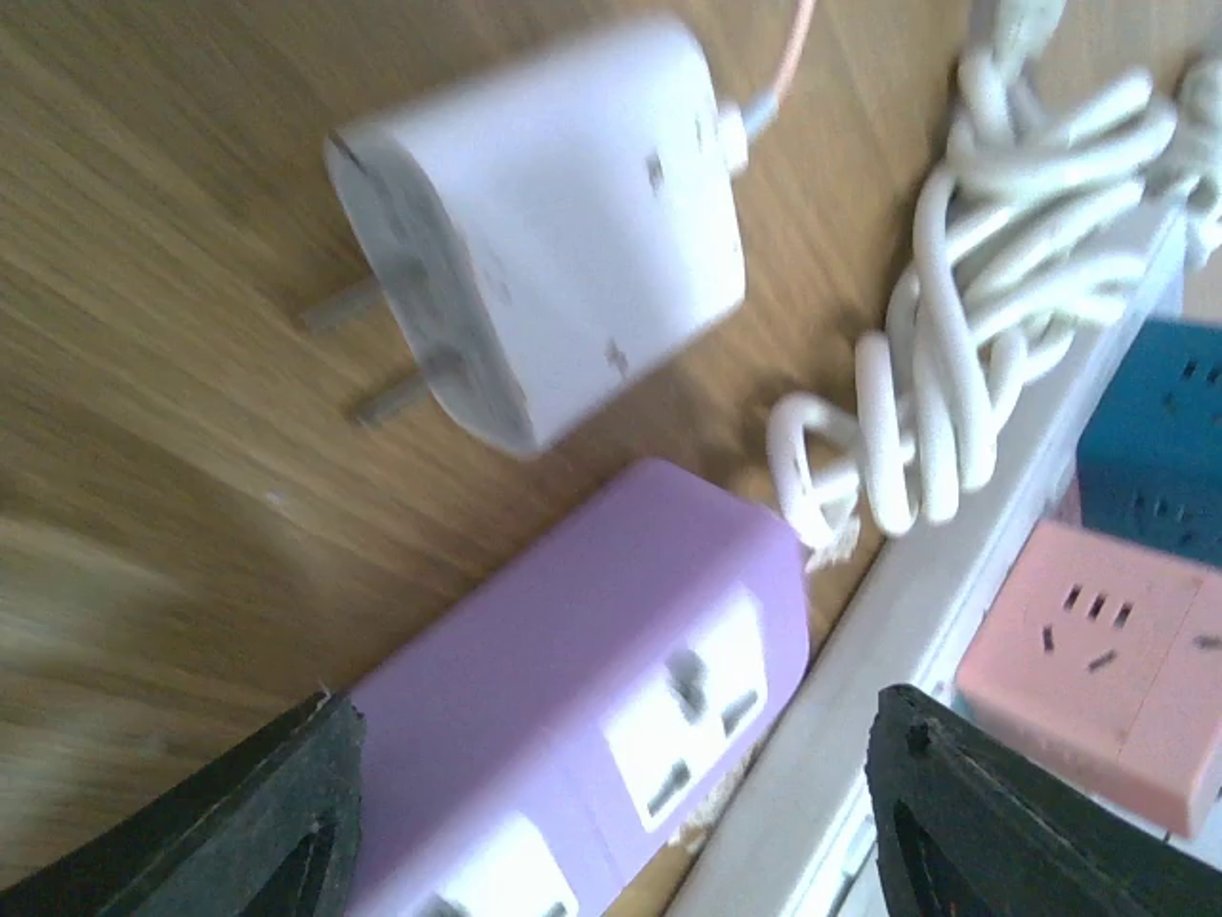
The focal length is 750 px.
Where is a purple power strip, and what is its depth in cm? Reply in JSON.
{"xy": [489, 715], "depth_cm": 10.9}
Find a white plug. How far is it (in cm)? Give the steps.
Position in the image: (541, 211)
Edges: (502, 71), (638, 377)
Span in the image = sqrt((638 - 502)^2 + (377 - 71)^2) = 335 px
True span: about 4.0 cm
Distance = focal length * true span / span in the image = 750 * 4.0 / 335 = 9.0 cm
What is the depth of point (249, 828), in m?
0.067
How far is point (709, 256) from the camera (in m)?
0.103
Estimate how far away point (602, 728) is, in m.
0.112
